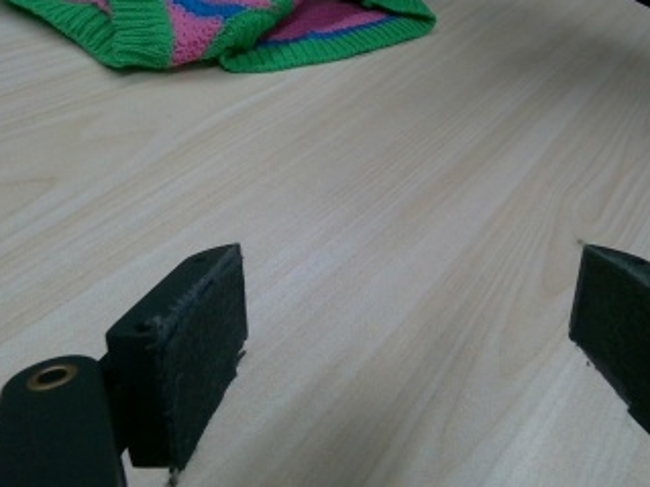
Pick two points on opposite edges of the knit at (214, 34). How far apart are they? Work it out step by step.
Actual size ≈ 18.8 cm
Endpoints: (68, 34), (420, 34)
Size in pixels = 420 - 68 = 352 px
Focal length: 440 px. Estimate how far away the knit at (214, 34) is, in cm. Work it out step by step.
Depth = focal length * actual size / size in pixels = 440 * 18.8 / 352 = 23.5 cm
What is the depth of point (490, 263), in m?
0.18
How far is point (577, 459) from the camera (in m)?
0.14
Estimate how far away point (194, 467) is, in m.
0.12
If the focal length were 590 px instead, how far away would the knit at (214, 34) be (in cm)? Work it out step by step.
Depth = focal length * actual size / size in pixels = 590 * 18.8 / 352 = 31.5 cm
